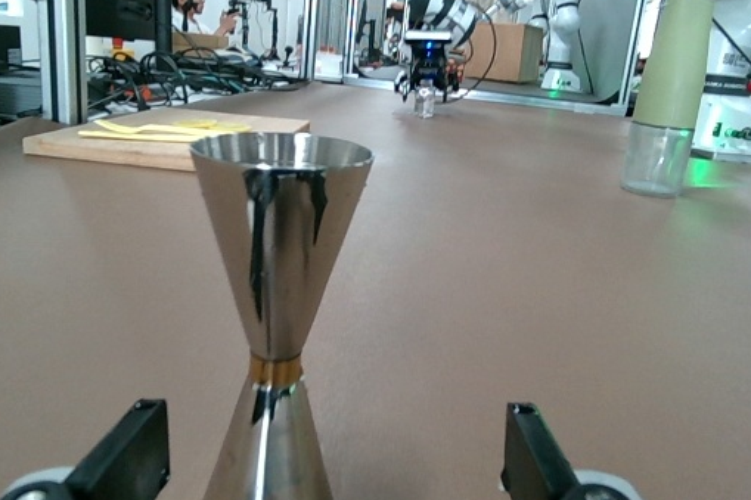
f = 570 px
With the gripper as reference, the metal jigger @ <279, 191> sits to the left.
